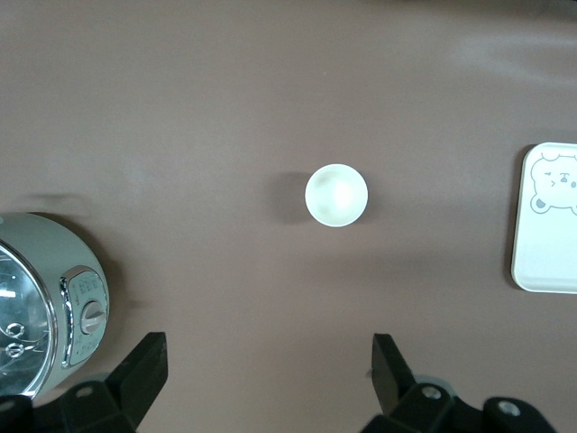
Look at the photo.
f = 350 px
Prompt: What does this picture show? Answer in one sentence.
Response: Seen from above, a plain greyish-brown surface holds a small round white object, a pale rounded appliance with a dial at the left, and a white rectangular item with a bear drawing at the right, with black gripper fingers at the bottom edge.

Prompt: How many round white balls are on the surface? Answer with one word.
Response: One

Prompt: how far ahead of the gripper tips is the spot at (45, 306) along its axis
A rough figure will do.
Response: 21 centimeters

